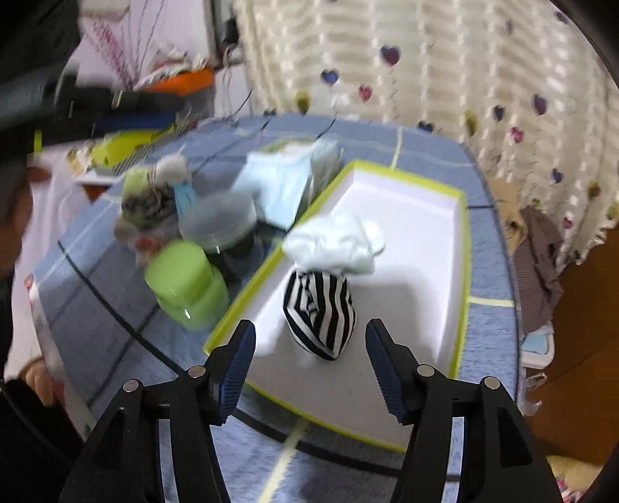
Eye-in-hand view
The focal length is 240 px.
[request] Of the white cloth at (340,239) and the spot at (389,149), which lies nearer to the camera?
[reply] Going with the white cloth at (340,239).
[request] Is the spot at (368,221) more distant from the camera than 5 inches? True or false?
[reply] True.
[request] Does the striped sock at (320,313) appear deeper in the image than the spot at (471,251)? True or false?
[reply] False.
[request] Please report the distance between the lens and the box at (462,247). A rough figure will do.
[reply] The box at (462,247) sits about 8 inches away.
[request] Quick one: the spot at (227,353) nearer the lens than the spot at (336,272)? True or false?
[reply] True.
[request] Ranking the spot at (454,283) and the spot at (405,383) by distance from the camera, which comes out farther?
[reply] I'd go with the spot at (454,283).
[request] Estimate the real-world distance between the white cloth at (340,239) and the striped sock at (320,313). A rough figure will do.
[reply] Roughly 2 inches.
